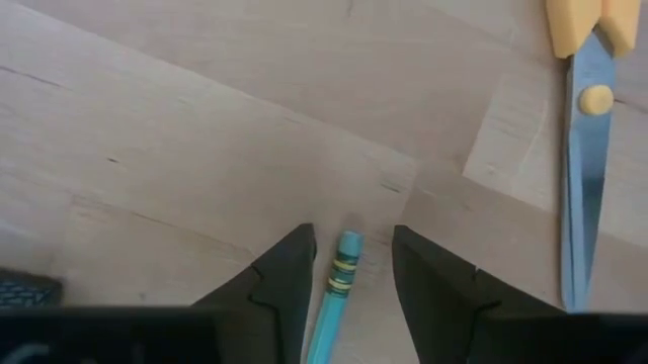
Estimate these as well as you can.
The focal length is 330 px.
* **depth of the thin green pencil at 342,265:** 10.5 cm.
* **the spot at 70,140 / the thin green pencil at 342,265 distance:** 9.1 cm.
* **3D distance between the scissors at 581,152 and the spot at 246,131:** 11.2 cm.
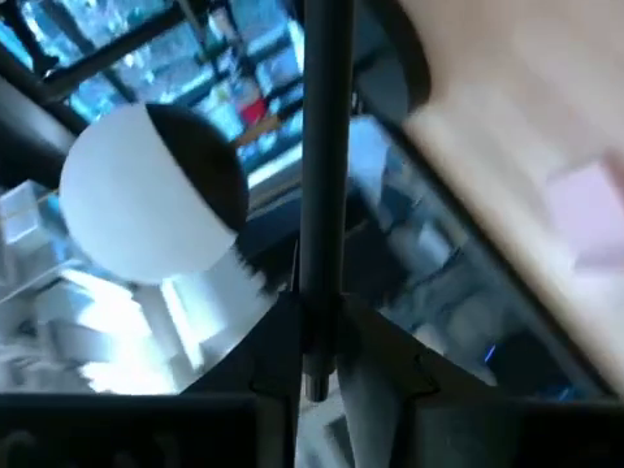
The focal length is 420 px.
* **depth of the pen at 324,143:** 9.0 cm.
* **the spot at 462,61 / the pen at 324,143 distance:** 33.9 cm.
* **3D distance between the spot at 520,57 and the spot at 31,289:** 434.2 cm.
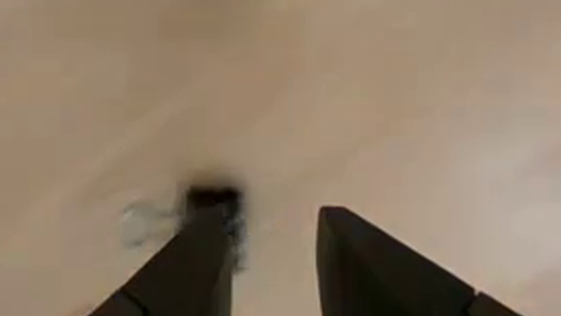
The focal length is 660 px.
* **depth of the spot at 302,106:** 21.8 cm.
* **the spot at 130,98 / the spot at 302,106 distance:** 5.6 cm.
* **3D distance between the spot at 327,21 and the spot at 150,167:** 7.4 cm.
